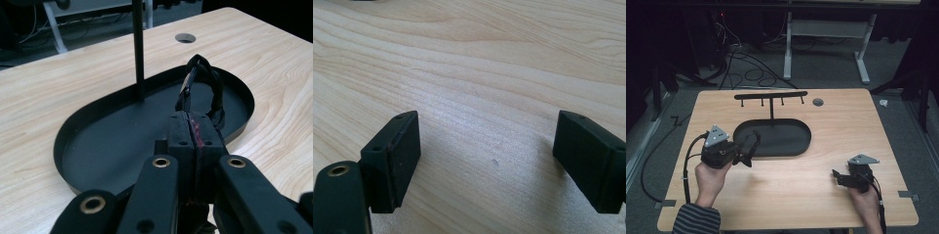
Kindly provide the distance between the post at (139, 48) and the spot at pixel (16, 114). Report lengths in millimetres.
214

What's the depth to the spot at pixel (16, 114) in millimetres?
326

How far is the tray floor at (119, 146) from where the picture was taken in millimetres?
289

